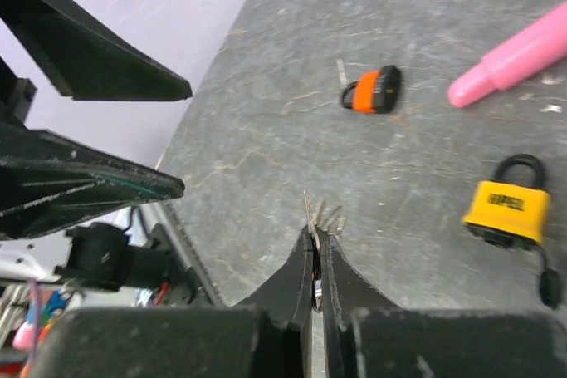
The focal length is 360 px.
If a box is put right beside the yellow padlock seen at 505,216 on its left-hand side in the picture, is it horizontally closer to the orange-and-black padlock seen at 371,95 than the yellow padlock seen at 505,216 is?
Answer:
yes
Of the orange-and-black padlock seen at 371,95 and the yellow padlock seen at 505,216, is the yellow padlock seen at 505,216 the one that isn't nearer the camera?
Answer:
no
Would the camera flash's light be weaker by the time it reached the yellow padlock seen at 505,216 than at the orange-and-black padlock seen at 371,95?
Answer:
no
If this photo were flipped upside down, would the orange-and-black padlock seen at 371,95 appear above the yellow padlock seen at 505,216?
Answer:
no
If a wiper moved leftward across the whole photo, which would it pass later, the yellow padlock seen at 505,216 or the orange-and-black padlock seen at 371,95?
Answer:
the orange-and-black padlock
